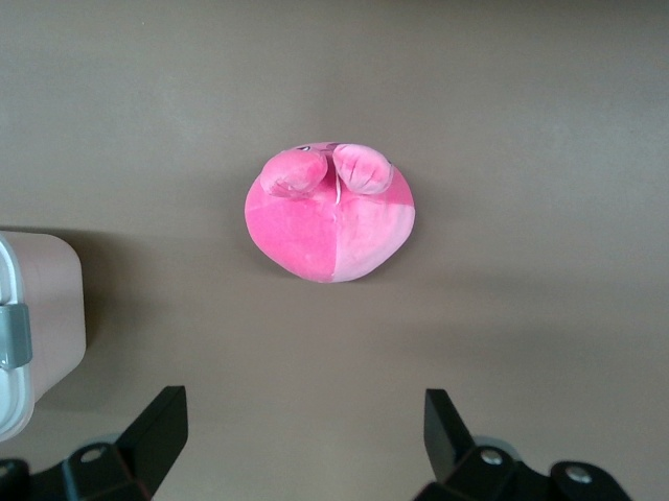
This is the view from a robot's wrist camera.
- Suppose the robot spins its wrist half a turn around the camera's viewing axis. Would the toy then appear left or right of the lid?
- Left.
- To increase the gap between the lid and the toy by moving only the lid, do I sweep it left or right in the image?
- Left.
- If you crop this photo from the bottom edge upward, is the toy the last of the two to be cut away, compared with the lid?
- Yes.
- If y coordinates were measured upward from the bottom edge of the photo, which of the lid or the toy would have the smaller y?
- The lid.
